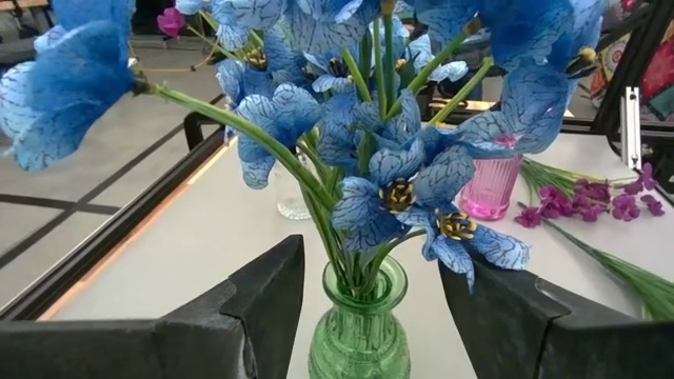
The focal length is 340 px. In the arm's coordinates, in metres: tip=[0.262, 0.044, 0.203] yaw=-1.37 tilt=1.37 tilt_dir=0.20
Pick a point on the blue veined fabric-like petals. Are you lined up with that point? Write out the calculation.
Blue veined fabric-like petals: at (392, 180)
Spot straight below the gripper: (371, 252)
Offset right in the picture ≈ 0.004 m
Offset up in the picture ≈ -0.001 m
Picture right, in the arm's axes = (cos(yaw), sin(yaw)) = (cos(-1.37), sin(-1.37)) = (0.199, -0.980)
Picture up, in the arm's axes = (-sin(yaw), cos(yaw)) = (0.980, 0.199)
Move = offset right × picture right + offset up × picture up = 0.004 × (0.199, -0.980) + (-0.001) × (0.980, 0.199) = (0.000, -0.004) m
New position = tip + move = (0.262, 0.044) + (0.000, -0.004) = (0.262, 0.040) m
Length of the move = √(0.000² + (-0.004)²) = 0.004 m
Lined up (within 0.02 m)? 0.004 < 0.02, so yes
